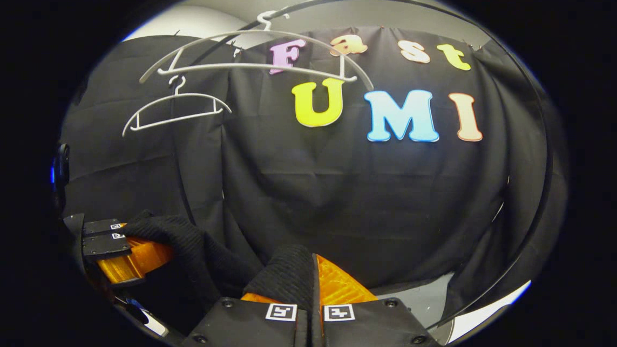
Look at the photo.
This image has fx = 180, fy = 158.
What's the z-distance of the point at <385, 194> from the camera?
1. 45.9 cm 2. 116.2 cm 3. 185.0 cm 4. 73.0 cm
4.
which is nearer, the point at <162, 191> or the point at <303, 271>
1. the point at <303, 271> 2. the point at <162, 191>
1.
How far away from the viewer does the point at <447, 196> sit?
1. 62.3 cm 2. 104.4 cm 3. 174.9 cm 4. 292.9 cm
1.
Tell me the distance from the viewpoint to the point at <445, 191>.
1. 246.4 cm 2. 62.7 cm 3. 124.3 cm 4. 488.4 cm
2.
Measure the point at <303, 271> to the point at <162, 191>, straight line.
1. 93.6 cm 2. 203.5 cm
1.
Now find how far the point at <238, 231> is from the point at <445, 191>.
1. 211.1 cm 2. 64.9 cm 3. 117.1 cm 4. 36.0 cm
3.
